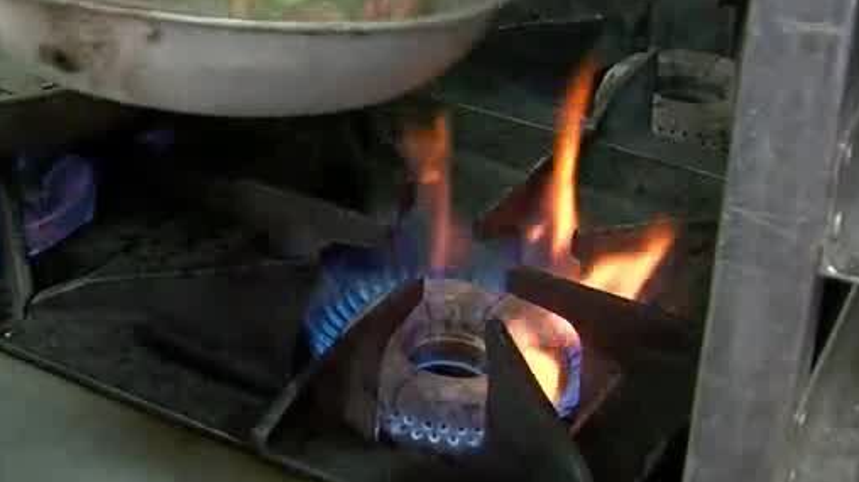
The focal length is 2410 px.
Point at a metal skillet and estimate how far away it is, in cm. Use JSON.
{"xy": [139, 46], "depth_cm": 110.6}
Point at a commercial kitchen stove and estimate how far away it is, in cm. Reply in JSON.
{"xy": [286, 215], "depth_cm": 124.1}
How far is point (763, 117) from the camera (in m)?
0.893
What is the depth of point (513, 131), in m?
1.332
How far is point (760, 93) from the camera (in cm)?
89.1
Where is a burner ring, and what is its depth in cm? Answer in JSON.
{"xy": [462, 364], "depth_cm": 115.5}
